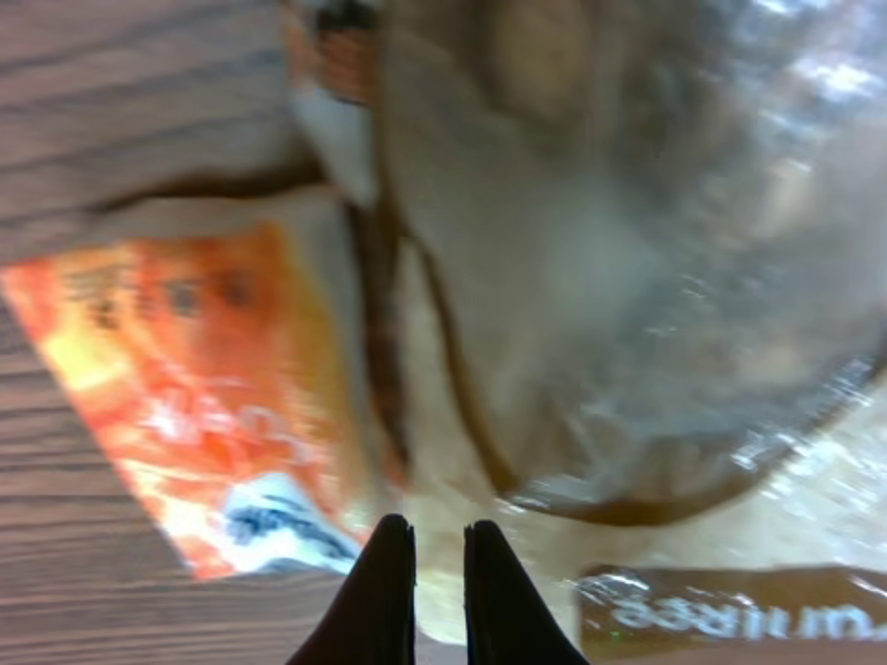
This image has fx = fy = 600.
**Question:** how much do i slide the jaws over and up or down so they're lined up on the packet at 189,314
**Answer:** Left by 4 centimeters / up by 4 centimeters.

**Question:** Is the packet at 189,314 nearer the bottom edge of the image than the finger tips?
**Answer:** No.

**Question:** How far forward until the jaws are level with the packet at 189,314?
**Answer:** About 1 centimeter.

